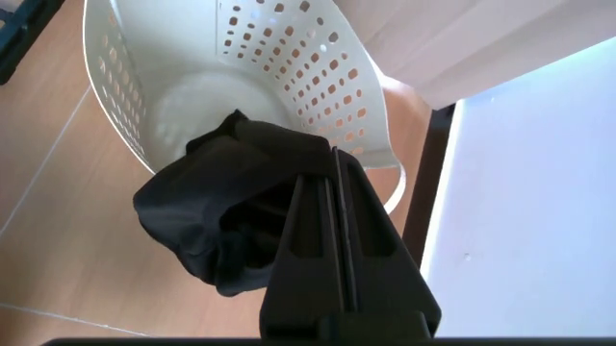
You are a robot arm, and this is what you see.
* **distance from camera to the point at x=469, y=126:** 78.8 cm.
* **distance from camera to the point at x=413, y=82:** 91.7 cm.
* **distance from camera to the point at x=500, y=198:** 63.6 cm.
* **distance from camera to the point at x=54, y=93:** 58.8 cm.
